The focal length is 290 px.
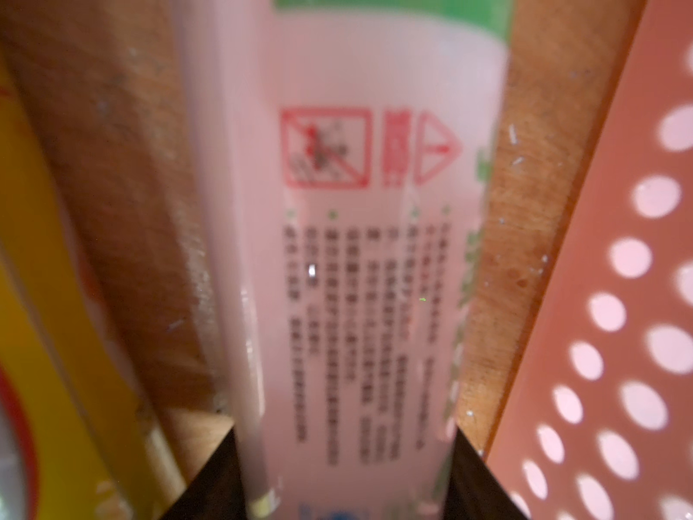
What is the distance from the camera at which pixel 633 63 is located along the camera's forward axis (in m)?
0.078

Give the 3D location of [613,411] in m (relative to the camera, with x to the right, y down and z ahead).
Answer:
(0.071, 0.038, 0.079)

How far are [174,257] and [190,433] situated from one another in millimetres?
59

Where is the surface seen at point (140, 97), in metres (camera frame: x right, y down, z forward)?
(-0.047, -0.035, 0.065)

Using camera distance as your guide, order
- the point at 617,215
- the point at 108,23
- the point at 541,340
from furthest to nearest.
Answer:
the point at 541,340 → the point at 617,215 → the point at 108,23

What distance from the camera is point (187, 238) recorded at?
0.254 feet

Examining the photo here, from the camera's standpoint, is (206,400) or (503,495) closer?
(503,495)

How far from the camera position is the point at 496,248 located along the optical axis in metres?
0.094

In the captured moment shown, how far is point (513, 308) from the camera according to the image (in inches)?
4.08

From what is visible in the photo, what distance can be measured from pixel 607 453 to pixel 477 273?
0.055 meters

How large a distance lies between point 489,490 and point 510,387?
62mm

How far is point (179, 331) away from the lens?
0.281 feet

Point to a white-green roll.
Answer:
[372, 270]

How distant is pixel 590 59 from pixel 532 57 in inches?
0.70

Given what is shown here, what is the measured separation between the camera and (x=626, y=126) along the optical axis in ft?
0.260

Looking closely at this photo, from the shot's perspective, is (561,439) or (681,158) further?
(561,439)

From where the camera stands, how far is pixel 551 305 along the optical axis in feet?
0.326

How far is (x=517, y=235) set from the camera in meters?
0.094
